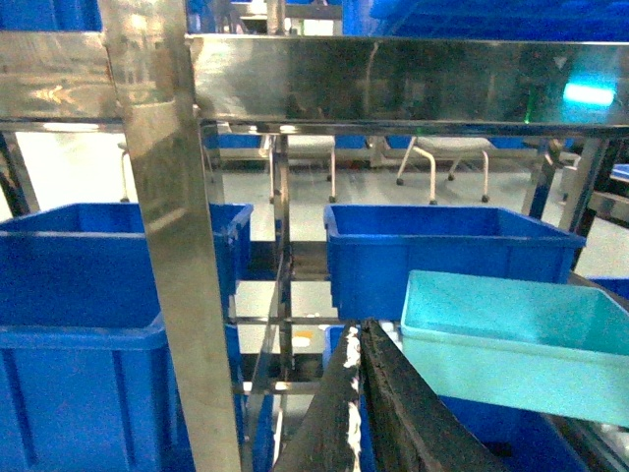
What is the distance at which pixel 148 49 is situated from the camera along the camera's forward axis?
17.4 centimetres

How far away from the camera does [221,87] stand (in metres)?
0.18

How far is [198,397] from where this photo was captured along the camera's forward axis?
0.27 m

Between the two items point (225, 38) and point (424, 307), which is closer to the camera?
point (225, 38)

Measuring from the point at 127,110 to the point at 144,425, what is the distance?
325 mm

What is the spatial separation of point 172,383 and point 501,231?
3.060 feet

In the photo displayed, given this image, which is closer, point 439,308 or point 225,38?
point 225,38

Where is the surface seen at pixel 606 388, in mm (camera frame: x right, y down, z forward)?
(341, 176, 479)

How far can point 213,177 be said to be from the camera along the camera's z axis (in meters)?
0.22

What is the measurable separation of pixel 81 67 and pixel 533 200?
1095mm

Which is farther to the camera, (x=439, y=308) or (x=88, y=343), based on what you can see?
(x=439, y=308)

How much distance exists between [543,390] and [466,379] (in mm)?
92

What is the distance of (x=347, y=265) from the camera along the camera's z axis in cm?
74.1

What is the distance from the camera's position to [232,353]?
269 mm

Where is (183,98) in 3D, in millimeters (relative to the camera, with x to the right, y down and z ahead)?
(-64, -66, 183)

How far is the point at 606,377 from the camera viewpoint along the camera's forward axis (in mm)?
475

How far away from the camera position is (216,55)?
17.8 cm

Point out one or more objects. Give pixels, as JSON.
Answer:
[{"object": "turquoise bin", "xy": [520, 343]}]
